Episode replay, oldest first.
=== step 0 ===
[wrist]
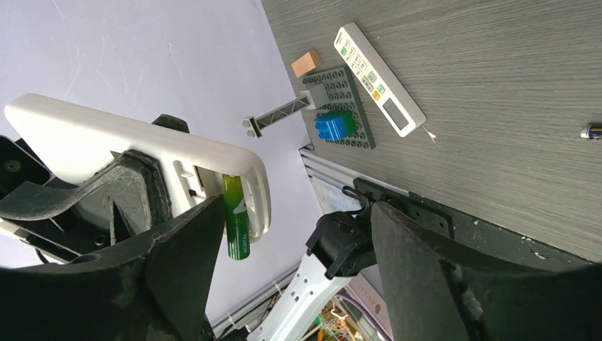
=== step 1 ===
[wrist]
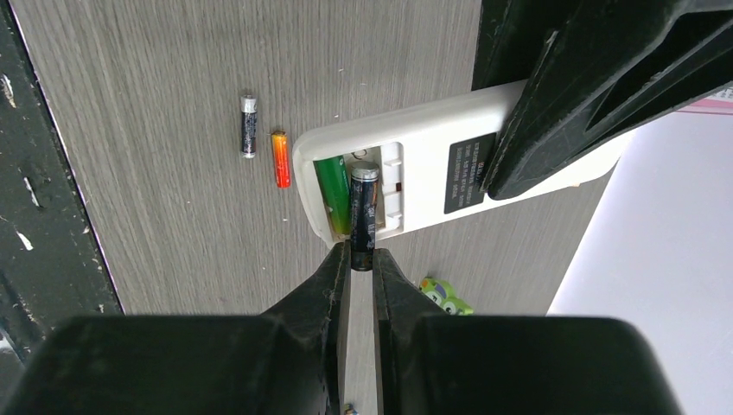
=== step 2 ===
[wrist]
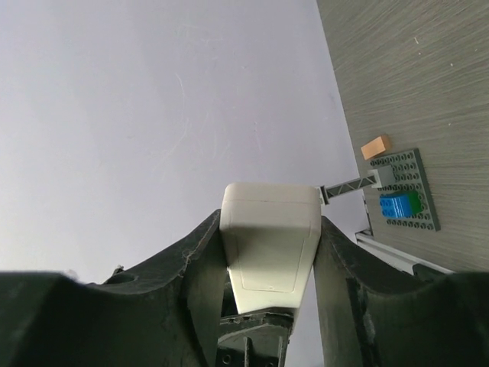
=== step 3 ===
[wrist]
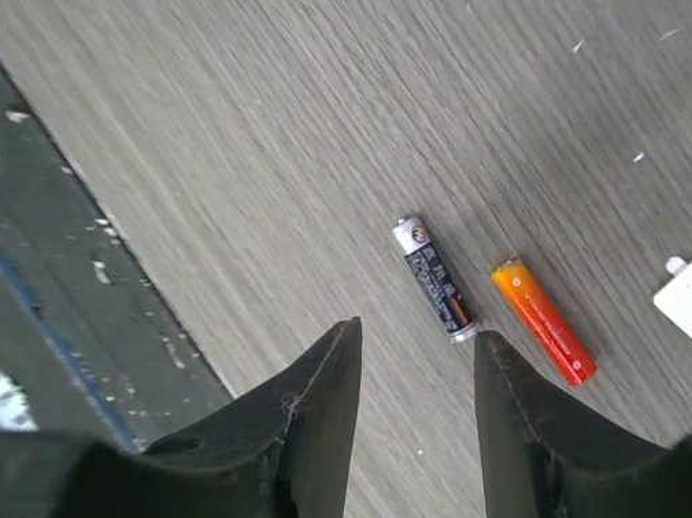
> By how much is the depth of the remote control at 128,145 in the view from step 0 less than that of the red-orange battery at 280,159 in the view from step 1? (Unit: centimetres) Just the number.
14.7
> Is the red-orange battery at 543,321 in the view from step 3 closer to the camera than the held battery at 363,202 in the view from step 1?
No.
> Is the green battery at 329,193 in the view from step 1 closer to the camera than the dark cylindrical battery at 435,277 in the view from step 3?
Yes.
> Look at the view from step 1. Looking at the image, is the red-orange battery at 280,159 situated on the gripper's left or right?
left
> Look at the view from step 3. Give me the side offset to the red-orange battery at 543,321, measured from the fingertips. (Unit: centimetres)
right by 3.8
